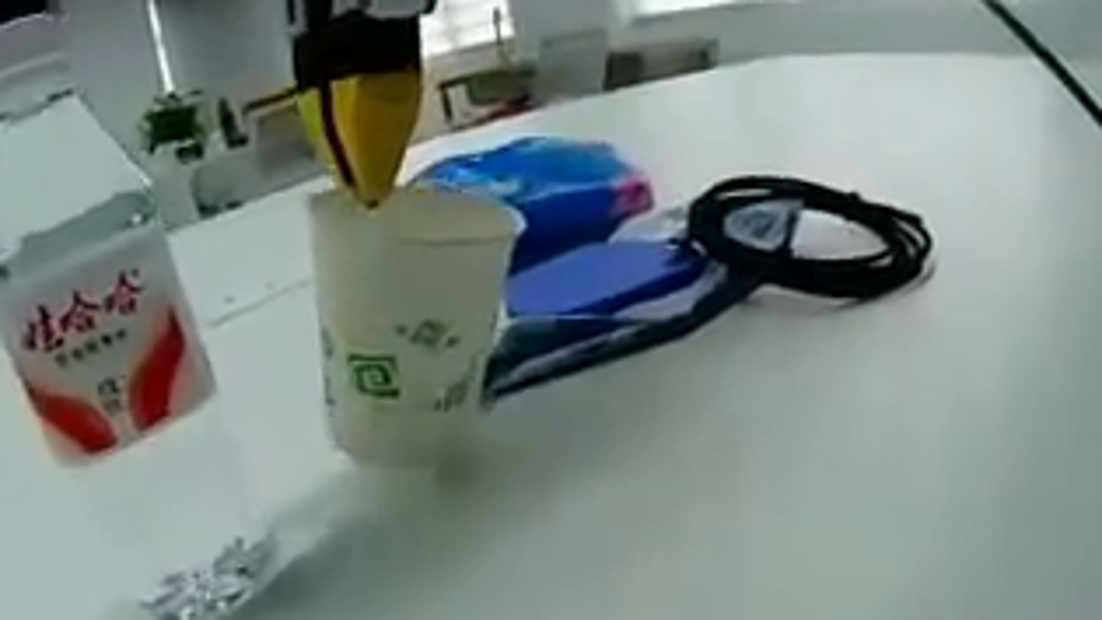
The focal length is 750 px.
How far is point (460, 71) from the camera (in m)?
3.56
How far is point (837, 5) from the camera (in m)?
2.22
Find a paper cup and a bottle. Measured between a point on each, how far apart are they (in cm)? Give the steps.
Paper cup: at (411, 271), depth ≈ 20.9 cm
Bottle: at (85, 295), depth ≈ 14.8 cm
Gap across the image ≈ 7.0 cm
Depth gap = 20.9 - 14.8 = 6.1 cm
Total distance = √(gap across the image² + depth gap²) = √(7.0² + 6.1²) = 9.3 cm
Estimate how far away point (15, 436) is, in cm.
35.1
